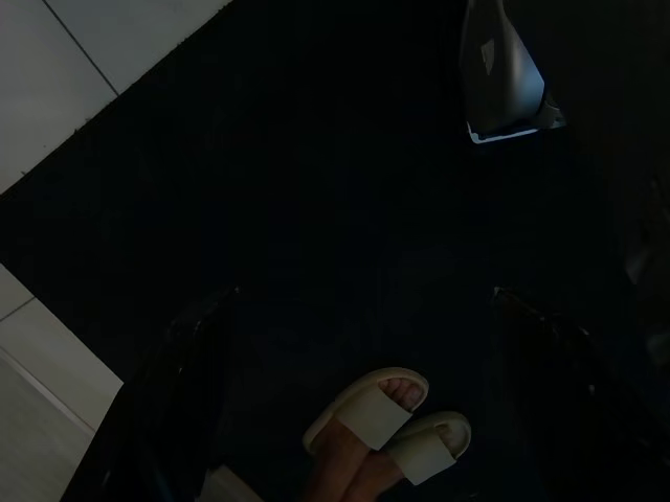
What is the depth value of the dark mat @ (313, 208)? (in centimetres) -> Approximately 51.3 centimetres
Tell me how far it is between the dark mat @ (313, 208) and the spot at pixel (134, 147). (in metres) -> Approximately 0.224 metres
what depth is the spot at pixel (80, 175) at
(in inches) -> Approximately 19.9 inches
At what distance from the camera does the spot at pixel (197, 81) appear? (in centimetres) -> Approximately 47.3 centimetres
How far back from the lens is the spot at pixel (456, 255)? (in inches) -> Approximately 20.6 inches
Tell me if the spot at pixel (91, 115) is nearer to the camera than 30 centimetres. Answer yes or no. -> No
